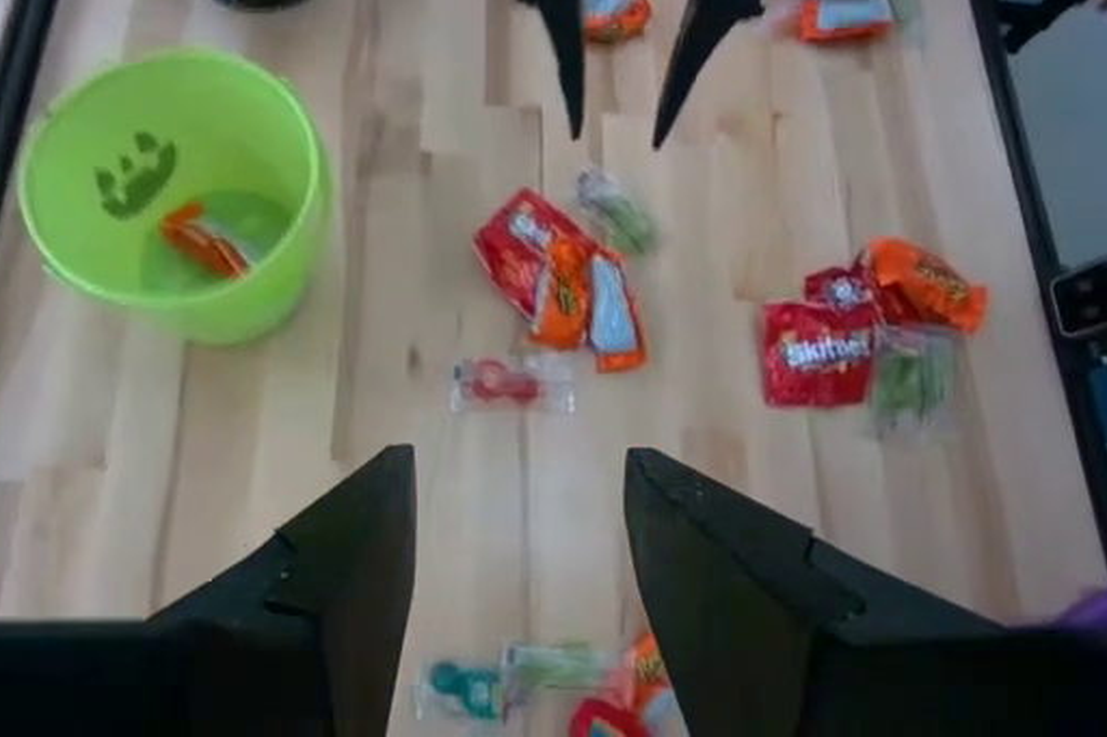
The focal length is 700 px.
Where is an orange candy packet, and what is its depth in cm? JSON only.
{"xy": [945, 297], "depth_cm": 47.0}
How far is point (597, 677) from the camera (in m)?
0.397
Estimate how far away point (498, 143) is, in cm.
50.2
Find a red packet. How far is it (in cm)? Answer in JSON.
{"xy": [816, 338], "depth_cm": 45.7}
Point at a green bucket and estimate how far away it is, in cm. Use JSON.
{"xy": [182, 128], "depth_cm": 41.7}
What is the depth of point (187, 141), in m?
0.426
